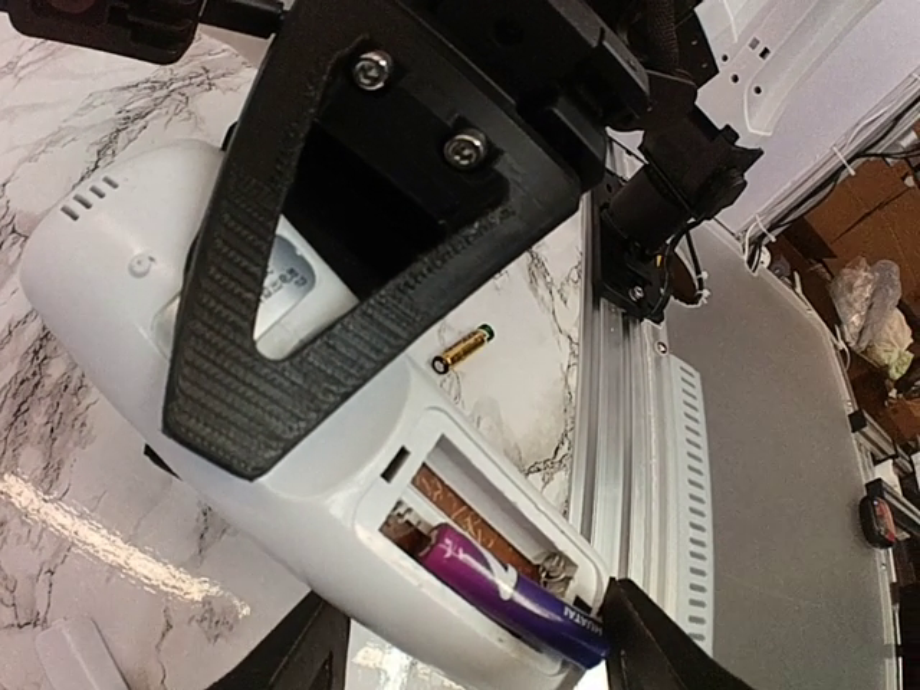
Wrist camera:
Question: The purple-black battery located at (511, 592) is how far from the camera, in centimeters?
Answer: 7.9 cm.

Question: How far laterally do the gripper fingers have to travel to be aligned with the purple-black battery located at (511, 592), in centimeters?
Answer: That's 0.6 cm right.

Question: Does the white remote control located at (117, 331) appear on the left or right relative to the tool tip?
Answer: Left, I think.

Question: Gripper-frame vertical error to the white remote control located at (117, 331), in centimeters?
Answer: It's 6.7 cm up.

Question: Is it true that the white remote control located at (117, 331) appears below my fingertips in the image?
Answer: No.

